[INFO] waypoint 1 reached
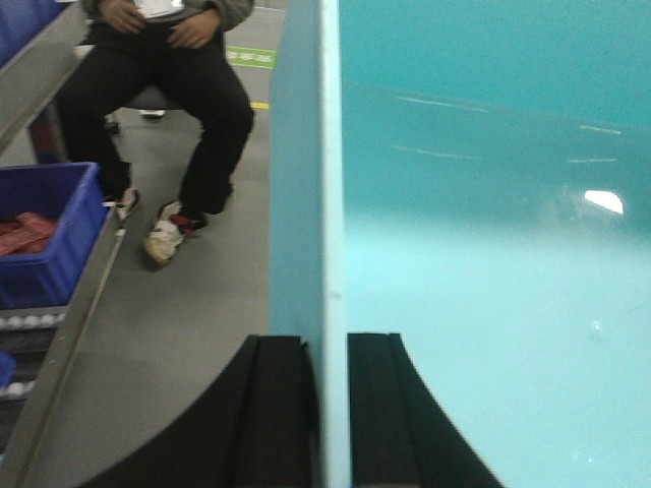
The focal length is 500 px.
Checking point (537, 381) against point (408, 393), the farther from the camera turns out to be point (537, 381).
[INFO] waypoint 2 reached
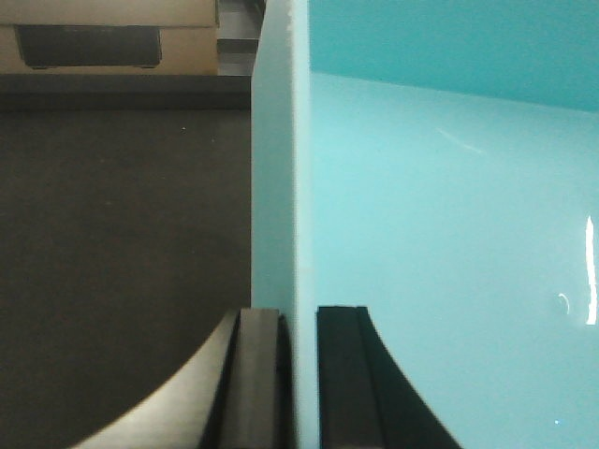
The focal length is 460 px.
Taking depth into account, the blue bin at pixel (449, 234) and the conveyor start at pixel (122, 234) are 535mm apart.
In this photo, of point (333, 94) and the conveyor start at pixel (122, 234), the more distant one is the conveyor start at pixel (122, 234).
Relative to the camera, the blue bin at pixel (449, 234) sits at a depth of 227mm.
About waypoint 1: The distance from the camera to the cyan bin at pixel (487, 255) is 235mm.
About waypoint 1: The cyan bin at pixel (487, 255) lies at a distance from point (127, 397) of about 1214mm.
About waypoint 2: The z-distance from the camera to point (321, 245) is 225mm.
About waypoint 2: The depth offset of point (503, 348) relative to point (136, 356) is -305mm.
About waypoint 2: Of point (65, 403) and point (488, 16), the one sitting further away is point (65, 403).
